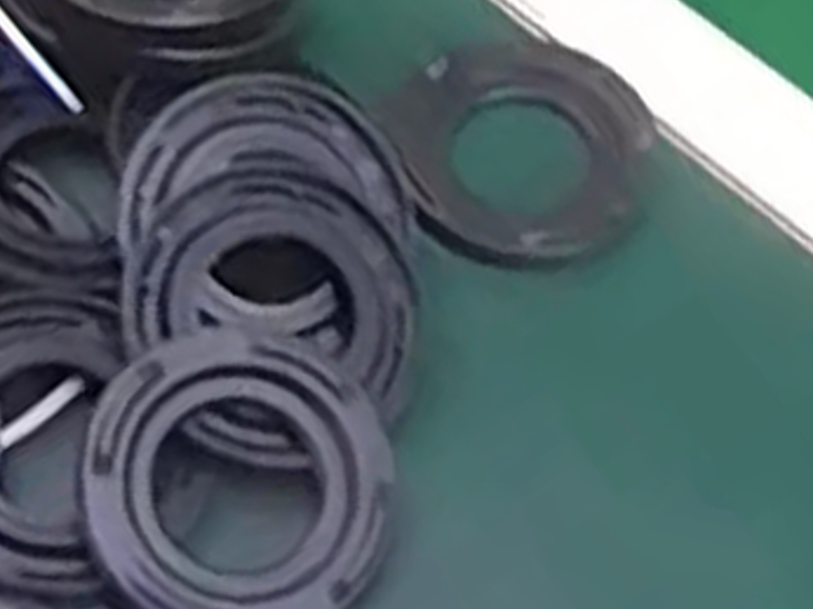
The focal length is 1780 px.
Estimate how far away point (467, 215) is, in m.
0.48
